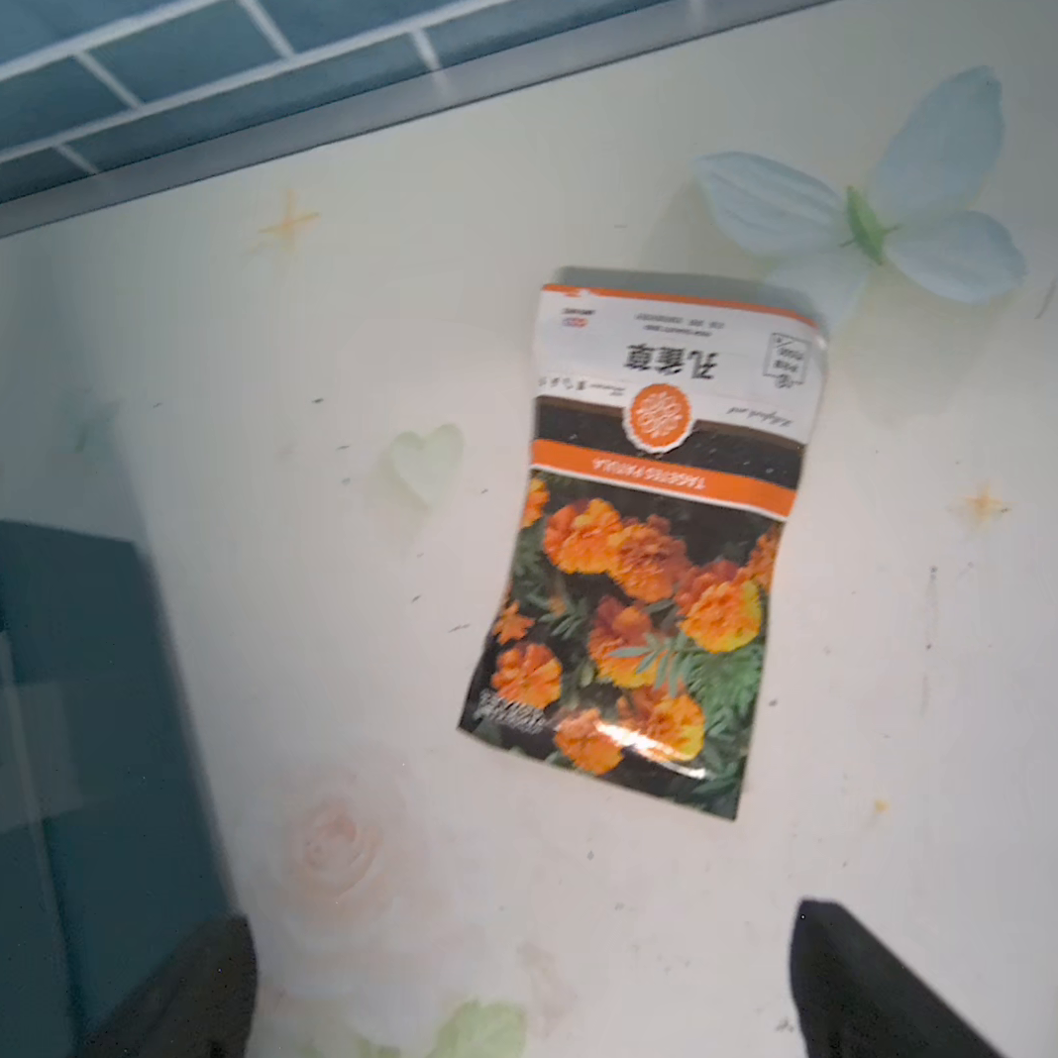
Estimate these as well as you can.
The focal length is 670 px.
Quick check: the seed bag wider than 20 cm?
No.

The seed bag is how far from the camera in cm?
Relative to the camera, the seed bag sits at a depth of 25.3 cm.

